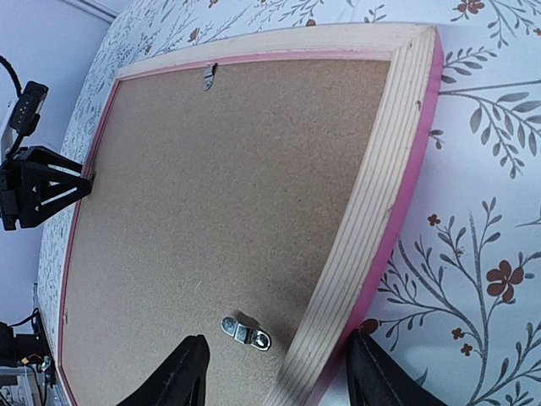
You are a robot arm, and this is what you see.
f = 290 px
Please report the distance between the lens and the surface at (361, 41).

10.7 centimeters

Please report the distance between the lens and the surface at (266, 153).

13.3 centimeters

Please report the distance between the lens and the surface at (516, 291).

6.6 centimeters

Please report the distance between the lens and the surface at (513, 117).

7.4 centimeters

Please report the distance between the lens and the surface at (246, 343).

11.6 centimeters

